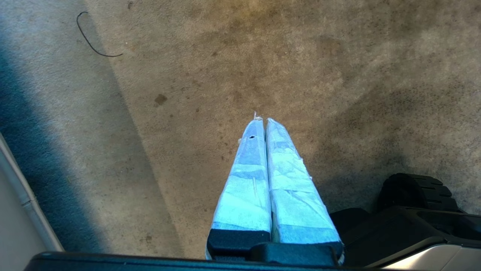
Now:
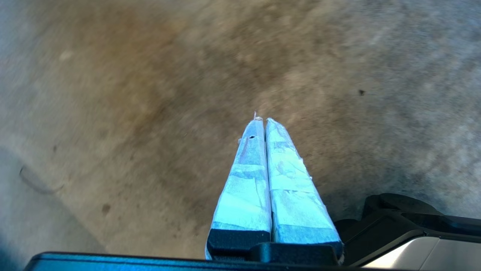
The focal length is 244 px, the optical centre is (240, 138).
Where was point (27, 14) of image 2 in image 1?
out of view
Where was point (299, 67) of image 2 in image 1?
[441, 29]
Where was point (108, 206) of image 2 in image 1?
[164, 98]
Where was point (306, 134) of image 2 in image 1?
[407, 106]
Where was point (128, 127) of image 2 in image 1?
[226, 16]
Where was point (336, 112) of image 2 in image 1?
[448, 96]
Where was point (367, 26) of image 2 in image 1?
out of view
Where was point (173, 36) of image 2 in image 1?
out of view
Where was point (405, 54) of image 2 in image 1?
out of view
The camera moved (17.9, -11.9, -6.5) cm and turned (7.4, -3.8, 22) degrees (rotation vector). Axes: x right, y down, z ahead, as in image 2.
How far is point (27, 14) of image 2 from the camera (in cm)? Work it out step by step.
Match in image 1: out of view, so can't triangulate
Depth by eye ≈ 49.9 cm
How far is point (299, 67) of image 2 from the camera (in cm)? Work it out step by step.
Match in image 1: (441, 29)
Lens distortion: small
With the camera's turn undone = (441, 29) rotated by (-7.4, 3.8, -22) degrees = (404, -8)
Shift in x = 404 - 299 = 105 px
Pixels from centre = 404 - 240 = 164 px
Depth = (focal length · move right - pixels from centre · move ahead) / shift = (244 · 17.9 - 164 · (-6.5)) / 105 = (4367.6 - (-1066)) / 105 = 5433.6 / 105 = 51.7 cm
